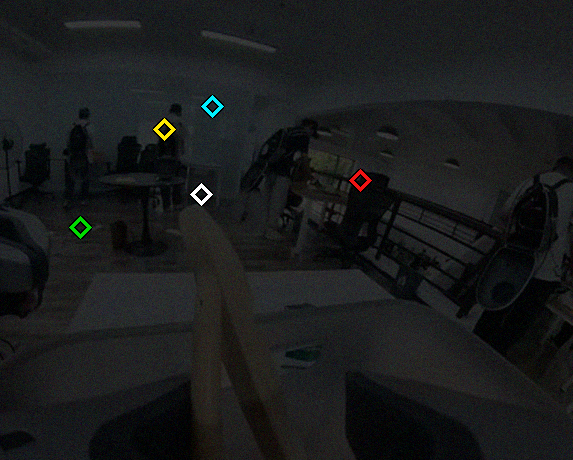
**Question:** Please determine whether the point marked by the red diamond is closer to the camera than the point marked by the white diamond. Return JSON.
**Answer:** {"result": true}

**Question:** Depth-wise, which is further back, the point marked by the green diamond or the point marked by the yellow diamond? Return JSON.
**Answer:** {"result": "point marked by the yellow diamond"}

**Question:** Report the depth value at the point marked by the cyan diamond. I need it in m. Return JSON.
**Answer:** {"result_m": 4.99}

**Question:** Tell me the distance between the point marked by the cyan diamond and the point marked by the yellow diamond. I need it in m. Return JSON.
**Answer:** {"result_m": 2.05}

